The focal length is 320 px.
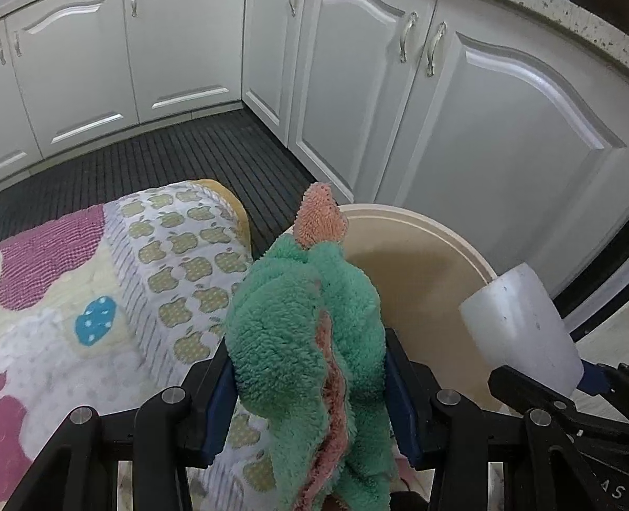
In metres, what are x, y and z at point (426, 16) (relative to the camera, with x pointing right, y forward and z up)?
(0.200, 0.431, 0.424)

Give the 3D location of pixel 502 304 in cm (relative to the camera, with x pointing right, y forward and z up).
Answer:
(10.0, 14.9, -2.6)

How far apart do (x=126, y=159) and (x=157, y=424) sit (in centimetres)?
127.1

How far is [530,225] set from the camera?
435mm

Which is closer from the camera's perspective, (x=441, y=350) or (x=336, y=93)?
(x=441, y=350)

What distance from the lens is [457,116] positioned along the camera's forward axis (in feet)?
1.588

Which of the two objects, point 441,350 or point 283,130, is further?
point 283,130

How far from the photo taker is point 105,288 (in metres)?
0.179

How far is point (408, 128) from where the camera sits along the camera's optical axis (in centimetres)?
59.9

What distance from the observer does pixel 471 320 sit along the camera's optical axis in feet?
0.521

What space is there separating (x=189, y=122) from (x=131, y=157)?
31.2cm

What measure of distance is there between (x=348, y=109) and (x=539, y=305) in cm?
70.3

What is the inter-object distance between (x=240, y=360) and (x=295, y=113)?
99.9 centimetres

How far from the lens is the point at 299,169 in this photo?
1091 millimetres

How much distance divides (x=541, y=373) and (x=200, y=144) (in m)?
1.266

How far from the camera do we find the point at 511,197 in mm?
450

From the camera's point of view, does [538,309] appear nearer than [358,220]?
Yes

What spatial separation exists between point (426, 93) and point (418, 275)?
0.354 meters

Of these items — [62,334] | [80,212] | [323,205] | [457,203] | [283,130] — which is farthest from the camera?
[283,130]

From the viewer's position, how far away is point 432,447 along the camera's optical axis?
62 mm

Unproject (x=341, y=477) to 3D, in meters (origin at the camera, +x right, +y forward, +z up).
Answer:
(0.009, 0.085, -0.071)

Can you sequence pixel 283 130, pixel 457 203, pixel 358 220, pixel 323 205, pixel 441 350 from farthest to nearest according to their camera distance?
1. pixel 283 130
2. pixel 457 203
3. pixel 441 350
4. pixel 358 220
5. pixel 323 205

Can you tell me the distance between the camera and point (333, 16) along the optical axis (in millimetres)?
626
